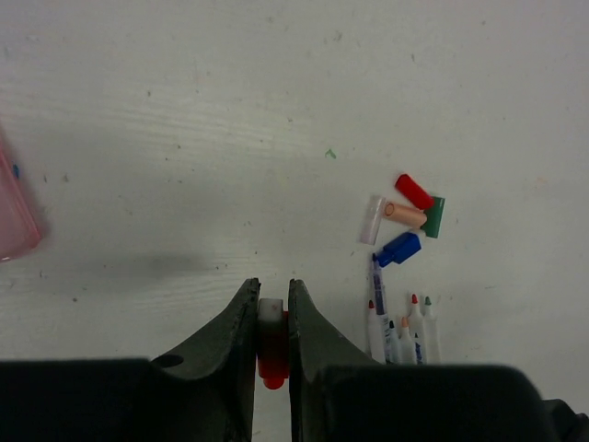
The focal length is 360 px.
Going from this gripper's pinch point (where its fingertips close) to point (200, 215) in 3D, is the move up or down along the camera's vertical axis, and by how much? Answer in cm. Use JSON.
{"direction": "up", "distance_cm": 2.9}

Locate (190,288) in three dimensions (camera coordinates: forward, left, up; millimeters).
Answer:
(198, 61, -36)

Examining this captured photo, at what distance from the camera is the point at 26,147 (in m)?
0.154

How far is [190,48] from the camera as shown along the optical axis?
17.6 centimetres

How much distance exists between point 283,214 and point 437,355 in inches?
7.67

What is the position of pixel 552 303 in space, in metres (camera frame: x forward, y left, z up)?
(0.378, -0.269, -0.085)

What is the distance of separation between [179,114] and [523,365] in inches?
16.02

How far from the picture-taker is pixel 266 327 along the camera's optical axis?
0.124 metres

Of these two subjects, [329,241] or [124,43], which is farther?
[329,241]

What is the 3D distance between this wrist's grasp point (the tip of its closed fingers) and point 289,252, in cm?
7.5

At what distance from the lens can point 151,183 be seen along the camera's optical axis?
0.588ft

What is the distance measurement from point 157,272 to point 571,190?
15.30 inches

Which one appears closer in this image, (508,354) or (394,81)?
(394,81)

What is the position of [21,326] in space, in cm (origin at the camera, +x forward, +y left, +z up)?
(16.5, 13.0, -4.8)

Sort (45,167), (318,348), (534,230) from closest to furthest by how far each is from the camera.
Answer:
1. (318,348)
2. (45,167)
3. (534,230)

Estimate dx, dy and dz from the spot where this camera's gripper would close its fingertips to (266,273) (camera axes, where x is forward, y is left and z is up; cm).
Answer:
(6.9, 1.2, -0.5)

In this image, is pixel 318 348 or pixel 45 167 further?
pixel 45 167

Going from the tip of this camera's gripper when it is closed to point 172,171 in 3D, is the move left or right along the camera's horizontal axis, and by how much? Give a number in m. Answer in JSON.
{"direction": "left", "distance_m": 0.057}

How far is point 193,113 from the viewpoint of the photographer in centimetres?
18.2

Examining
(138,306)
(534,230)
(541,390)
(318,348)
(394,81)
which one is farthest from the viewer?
(541,390)

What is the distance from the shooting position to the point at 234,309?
0.104 m

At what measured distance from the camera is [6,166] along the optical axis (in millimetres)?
150

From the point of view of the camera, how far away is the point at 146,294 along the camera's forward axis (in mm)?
188

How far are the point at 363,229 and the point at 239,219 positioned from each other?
0.087 metres

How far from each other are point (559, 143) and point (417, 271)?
19.5 cm

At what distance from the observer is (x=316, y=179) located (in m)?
0.221

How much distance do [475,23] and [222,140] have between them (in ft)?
0.679
